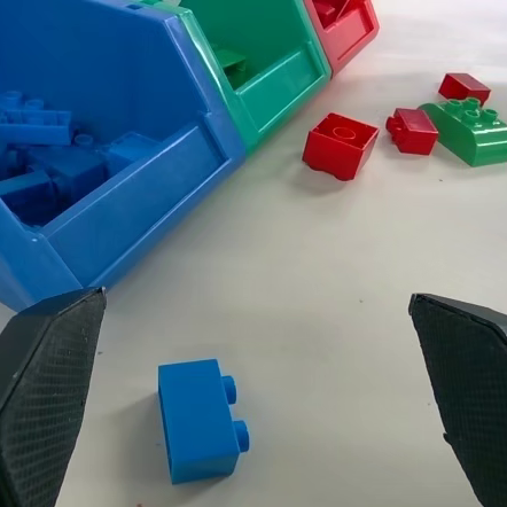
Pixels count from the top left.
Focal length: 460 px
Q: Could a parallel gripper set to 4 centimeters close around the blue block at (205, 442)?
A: Yes
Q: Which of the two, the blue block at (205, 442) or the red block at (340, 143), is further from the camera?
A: The red block
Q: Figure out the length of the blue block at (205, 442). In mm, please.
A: Approximately 34 millimeters
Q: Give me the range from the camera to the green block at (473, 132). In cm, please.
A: Approximately 27.2 centimeters
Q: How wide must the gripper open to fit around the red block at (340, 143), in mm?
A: Approximately 34 millimeters
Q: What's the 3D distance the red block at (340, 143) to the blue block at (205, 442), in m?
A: Approximately 0.177 meters
